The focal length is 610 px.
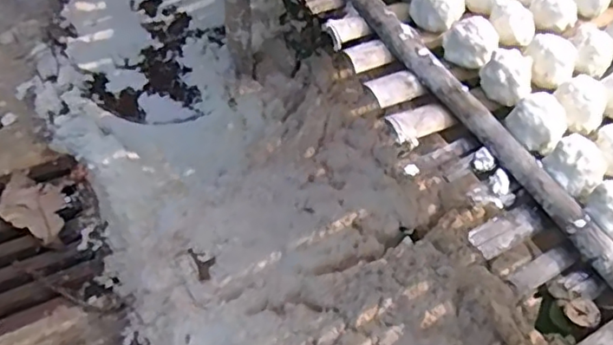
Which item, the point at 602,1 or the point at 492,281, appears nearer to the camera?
the point at 602,1

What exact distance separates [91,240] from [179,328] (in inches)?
14.25

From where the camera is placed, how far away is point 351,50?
895 millimetres

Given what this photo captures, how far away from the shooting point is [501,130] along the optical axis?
2.590 feet

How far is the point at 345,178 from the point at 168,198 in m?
0.435

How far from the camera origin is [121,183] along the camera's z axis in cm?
162.8

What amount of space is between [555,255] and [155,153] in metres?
1.232

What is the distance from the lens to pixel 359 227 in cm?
138.3

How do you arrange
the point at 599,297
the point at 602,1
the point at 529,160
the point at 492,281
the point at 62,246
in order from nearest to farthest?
1. the point at 599,297
2. the point at 529,160
3. the point at 602,1
4. the point at 492,281
5. the point at 62,246

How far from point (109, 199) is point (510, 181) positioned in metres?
1.124

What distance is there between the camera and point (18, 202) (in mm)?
1577

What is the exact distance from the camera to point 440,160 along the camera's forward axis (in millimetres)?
791

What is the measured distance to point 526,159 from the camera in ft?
2.501

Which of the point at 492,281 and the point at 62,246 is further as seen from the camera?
the point at 62,246

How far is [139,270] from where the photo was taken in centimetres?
146.8

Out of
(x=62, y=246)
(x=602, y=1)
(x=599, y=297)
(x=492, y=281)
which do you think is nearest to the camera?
(x=599, y=297)

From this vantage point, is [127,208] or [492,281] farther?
[127,208]

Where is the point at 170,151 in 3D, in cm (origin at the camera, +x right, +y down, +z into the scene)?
(-37.3, -6.0, 172.4)

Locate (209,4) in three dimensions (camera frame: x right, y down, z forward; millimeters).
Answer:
(-325, -566, 2070)

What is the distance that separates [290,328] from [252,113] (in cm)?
62.2

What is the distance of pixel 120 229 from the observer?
1551mm

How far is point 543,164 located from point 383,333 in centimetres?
60.5

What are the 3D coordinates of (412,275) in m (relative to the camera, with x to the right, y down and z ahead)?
(0.226, 0.219, 1.298)
